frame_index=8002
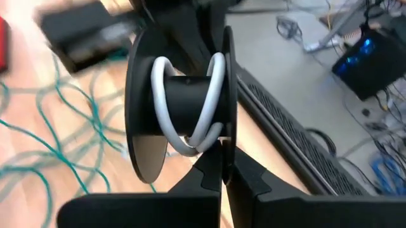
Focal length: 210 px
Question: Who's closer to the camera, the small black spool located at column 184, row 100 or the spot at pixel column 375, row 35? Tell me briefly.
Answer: The small black spool located at column 184, row 100.

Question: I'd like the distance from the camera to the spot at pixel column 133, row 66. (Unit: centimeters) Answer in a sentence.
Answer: I'd say 8.3 centimeters.

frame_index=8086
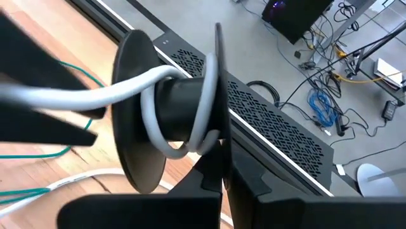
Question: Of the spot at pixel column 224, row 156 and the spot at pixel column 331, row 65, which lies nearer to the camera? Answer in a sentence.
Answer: The spot at pixel column 224, row 156 is in front.

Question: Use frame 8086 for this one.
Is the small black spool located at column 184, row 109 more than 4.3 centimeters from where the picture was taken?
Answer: yes

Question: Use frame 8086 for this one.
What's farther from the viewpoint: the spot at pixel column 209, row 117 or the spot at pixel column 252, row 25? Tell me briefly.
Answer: the spot at pixel column 252, row 25

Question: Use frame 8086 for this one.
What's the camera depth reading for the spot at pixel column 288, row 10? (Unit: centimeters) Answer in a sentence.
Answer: It's 193.8 centimeters away.

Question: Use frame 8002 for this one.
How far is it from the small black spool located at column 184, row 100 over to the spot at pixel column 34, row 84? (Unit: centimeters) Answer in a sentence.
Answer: That's roughly 28.9 centimeters.

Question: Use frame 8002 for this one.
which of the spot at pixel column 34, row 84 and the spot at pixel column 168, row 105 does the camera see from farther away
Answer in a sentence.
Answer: The spot at pixel column 34, row 84 is deeper.

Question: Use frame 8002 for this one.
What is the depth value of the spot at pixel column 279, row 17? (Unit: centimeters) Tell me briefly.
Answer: Estimated at 242.5 centimeters.

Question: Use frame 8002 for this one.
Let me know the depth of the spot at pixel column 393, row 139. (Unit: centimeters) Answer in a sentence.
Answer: The spot at pixel column 393, row 139 sits about 172.4 centimeters away.

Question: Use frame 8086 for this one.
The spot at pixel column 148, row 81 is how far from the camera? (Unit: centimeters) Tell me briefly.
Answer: Close to 7.5 centimeters.

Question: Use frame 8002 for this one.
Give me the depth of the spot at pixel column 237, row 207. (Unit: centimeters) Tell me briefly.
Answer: 7.7 centimeters, roughly.

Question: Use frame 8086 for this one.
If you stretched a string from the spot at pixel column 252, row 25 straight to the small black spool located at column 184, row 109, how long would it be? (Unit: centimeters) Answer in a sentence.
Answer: It comes to 210.9 centimeters.

